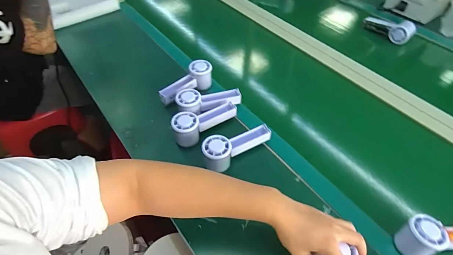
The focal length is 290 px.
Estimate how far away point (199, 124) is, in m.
0.61
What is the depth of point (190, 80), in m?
0.70
